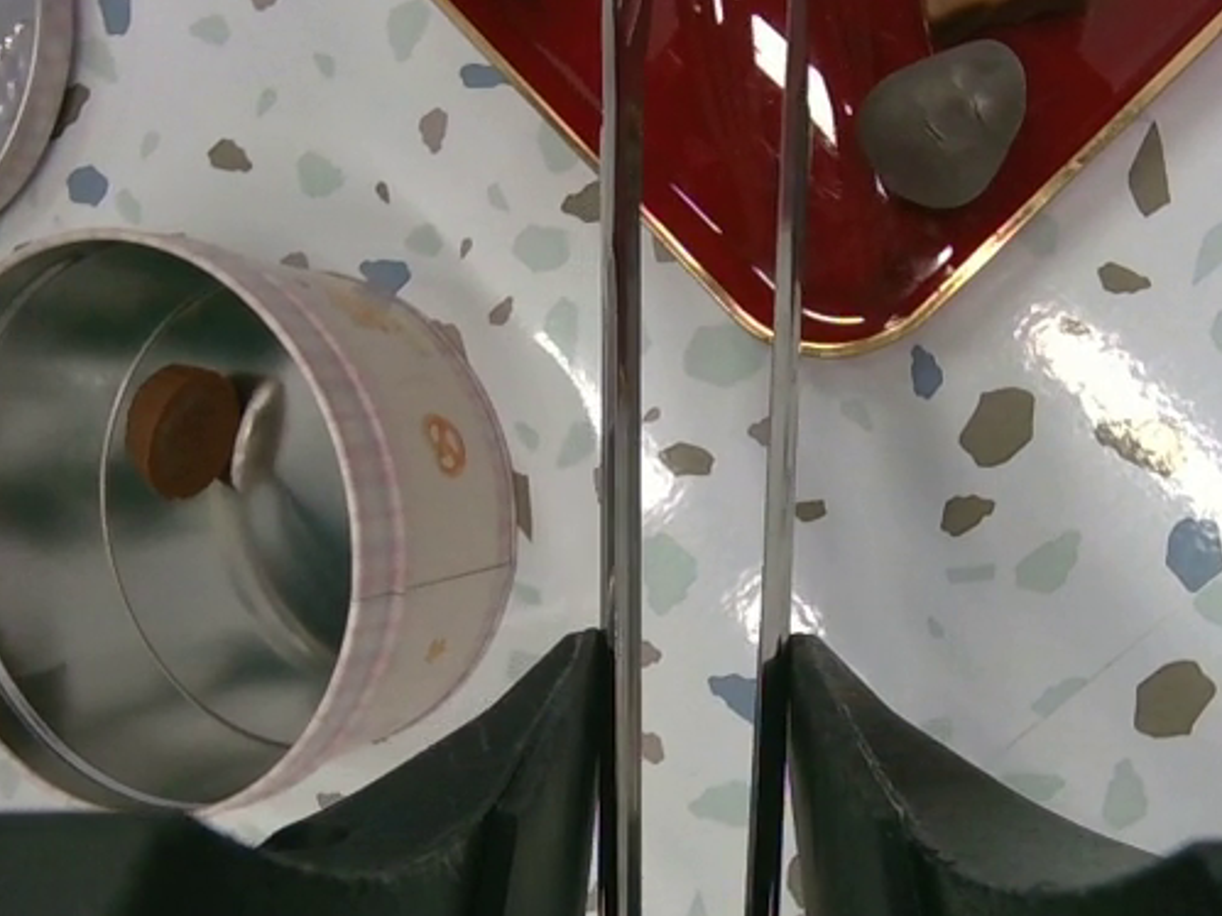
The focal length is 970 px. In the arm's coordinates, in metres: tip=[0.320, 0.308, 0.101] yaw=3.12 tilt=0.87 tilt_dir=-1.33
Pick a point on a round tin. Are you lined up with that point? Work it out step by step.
Round tin: at (170, 650)
Where the gripper would land, going straight down: (805, 598)
Error right in the image ~ -0.189 m
Error up in the image ~ -0.021 m
Image right, in the arm's axes = (cos(yaw), sin(yaw)) = (cos(3.12), sin(3.12)) = (-1.000, 0.022)
Image up, in the arm's axes = (-sin(yaw), cos(yaw)) = (-0.022, -1.000)
Move = error right * image right + error up * image up = -0.189 * (-1.000, 0.022) + (-0.021) * (-0.022, -1.000) = (0.189, 0.017) m
Target = tip + move = (0.320, 0.308) + (0.189, 0.017) = (0.509, 0.325) m
Length of the move = sqrt(0.189**2 + 0.017**2) = 0.190 m
Lined up (within 0.02 m)? 0.190 >= 0.02, so no
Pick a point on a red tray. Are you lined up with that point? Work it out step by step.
Red tray: at (887, 258)
Where the gripper would land, going straight down: (805, 598)
Error right in the image ~ 0.020 m
Error up in the image ~ 0.078 m
Image right, in the arm's axes = (cos(yaw), sin(yaw)) = (cos(3.12), sin(3.12)) = (-1.000, 0.022)
Image up, in the arm's axes = (-sin(yaw), cos(yaw)) = (-0.022, -1.000)
Move = error right * image right + error up * image up = 0.020 * (-1.000, 0.022) + 0.078 * (-0.022, -1.000) = (-0.022, -0.078) m
Target = tip + move = (0.320, 0.308) + (-0.022, -0.078) = (0.298, 0.230) m
Length of the move = sqrt((-0.022)**2 + (-0.078)**2) = 0.081 m
Lined up (within 0.02 m)? 0.081 >= 0.02, so no
